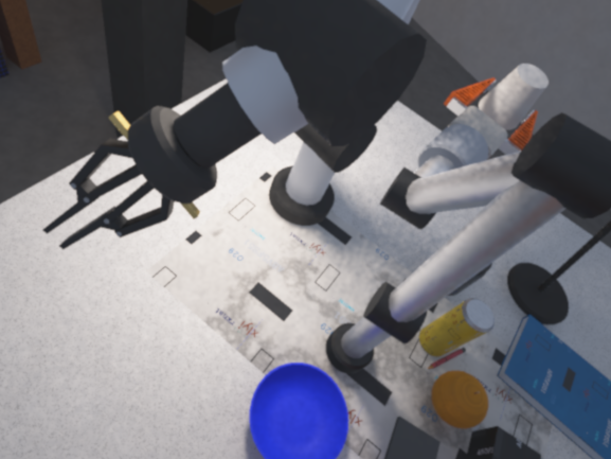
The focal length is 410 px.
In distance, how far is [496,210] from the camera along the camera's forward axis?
13.49 inches

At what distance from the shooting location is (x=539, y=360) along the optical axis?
73.2cm

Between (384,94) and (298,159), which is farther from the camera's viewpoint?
(298,159)

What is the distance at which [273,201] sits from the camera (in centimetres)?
75.1

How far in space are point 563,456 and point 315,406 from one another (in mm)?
424

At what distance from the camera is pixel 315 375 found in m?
0.597

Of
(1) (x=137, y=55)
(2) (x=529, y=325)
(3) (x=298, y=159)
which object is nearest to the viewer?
(3) (x=298, y=159)

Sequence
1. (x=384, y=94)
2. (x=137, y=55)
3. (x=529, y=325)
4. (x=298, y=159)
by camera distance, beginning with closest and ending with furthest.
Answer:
(x=384, y=94) → (x=298, y=159) → (x=529, y=325) → (x=137, y=55)

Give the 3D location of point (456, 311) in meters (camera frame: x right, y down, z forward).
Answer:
(0.227, 0.122, 0.617)

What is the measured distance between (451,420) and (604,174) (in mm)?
452

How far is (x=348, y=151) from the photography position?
0.609 meters

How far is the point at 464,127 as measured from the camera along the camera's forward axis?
534 mm

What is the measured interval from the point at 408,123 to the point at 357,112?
31.62 inches

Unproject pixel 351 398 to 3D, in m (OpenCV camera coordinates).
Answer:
(0.068, 0.253, 0.619)

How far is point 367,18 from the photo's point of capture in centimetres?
25.1

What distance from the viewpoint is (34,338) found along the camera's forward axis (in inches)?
21.11

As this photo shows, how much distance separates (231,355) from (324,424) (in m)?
0.164

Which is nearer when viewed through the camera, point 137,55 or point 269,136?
point 269,136

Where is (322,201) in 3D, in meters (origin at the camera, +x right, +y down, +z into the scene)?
(0.032, -0.052, 0.763)

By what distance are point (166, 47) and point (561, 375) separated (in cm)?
148.1

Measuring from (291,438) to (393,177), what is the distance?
0.573m

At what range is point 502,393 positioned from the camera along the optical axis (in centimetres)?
69.8

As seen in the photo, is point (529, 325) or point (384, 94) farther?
point (529, 325)
